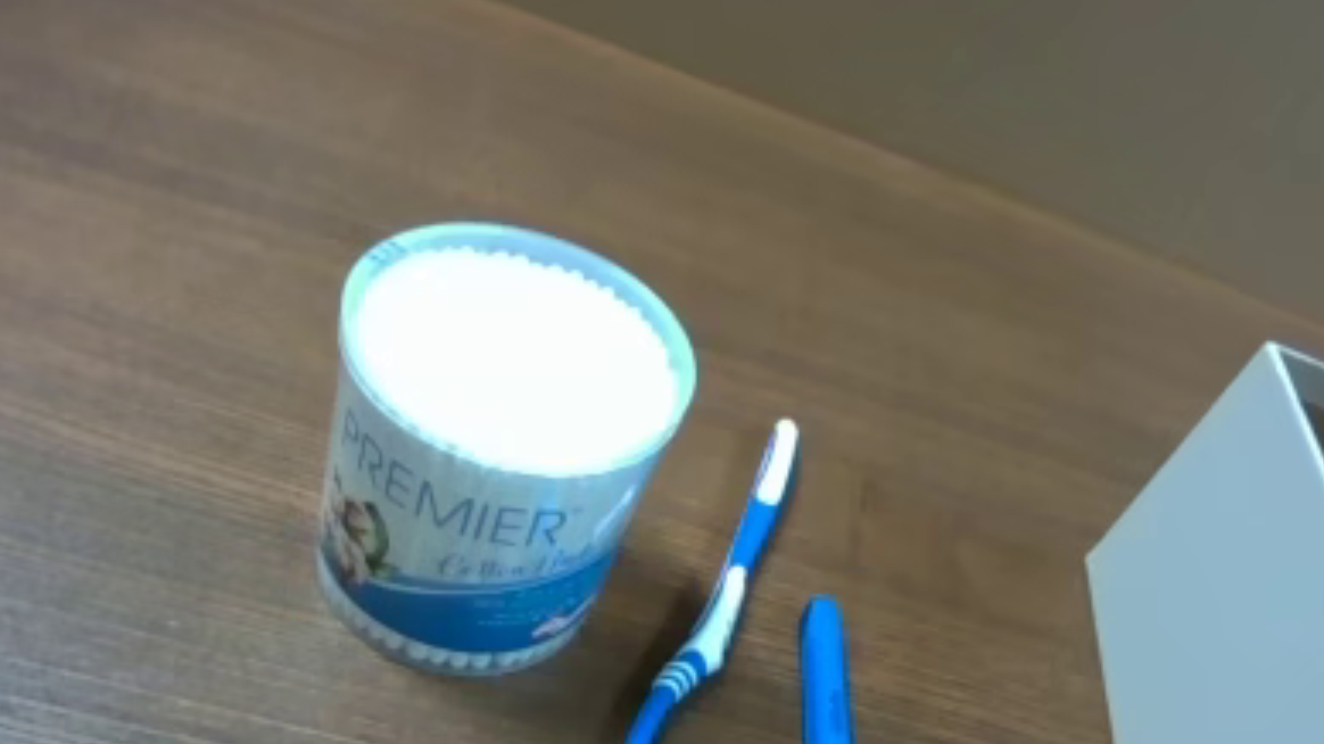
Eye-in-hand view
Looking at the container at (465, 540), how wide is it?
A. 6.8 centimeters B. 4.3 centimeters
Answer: A
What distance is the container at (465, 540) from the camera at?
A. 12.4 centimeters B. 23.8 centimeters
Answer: B
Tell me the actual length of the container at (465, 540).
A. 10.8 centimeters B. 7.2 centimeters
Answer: A
